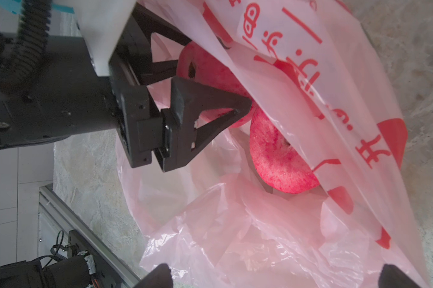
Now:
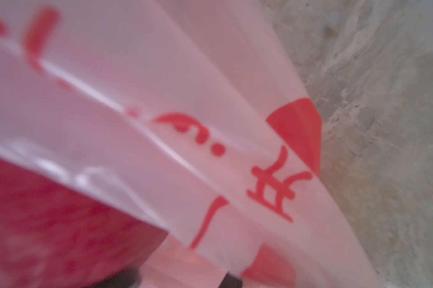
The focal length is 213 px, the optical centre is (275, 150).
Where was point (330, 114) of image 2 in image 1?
[412, 138]
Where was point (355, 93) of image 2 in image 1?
[428, 129]
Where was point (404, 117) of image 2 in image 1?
out of view
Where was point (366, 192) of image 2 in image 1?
[426, 184]
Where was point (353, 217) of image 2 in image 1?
[416, 197]
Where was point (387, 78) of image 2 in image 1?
out of view
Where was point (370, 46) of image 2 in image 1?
out of view
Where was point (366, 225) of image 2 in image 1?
[423, 203]
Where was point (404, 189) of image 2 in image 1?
out of view
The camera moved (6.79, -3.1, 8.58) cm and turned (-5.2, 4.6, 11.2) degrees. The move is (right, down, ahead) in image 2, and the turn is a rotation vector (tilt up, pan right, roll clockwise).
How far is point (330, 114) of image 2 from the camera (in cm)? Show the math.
Match in image 1: (412, 138)
Lens distortion: small
Corrected for the turn = (412, 138) rotated by (5.2, -4.6, -11.2) degrees = (384, 96)
Parallax in x = 384 - 330 = 54 px
Pixels from centre = 384 - 275 = 109 px
Depth = (focal length * move right - pixels from centre * move ahead) / parallax = (213 * 6.79 - 109 * 8.58) / 54 = (1446.27 - 935.22) / 54 = 511.05 / 54 = 9.5 cm
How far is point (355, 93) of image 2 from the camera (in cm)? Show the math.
Match in image 1: (428, 129)
Lens distortion: small
Corrected for the turn = (428, 129) rotated by (5.2, -4.6, -11.2) degrees = (398, 84)
Parallax in x = 398 - 355 = 43 px
Pixels from centre = 398 - 275 = 123 px
Depth = (focal length * move right - pixels from centre * move ahead) / parallax = (213 * 6.79 - 123 * 8.58) / 43 = (1446.27 - 1055.34) / 43 = 390.93 / 43 = 9.1 cm
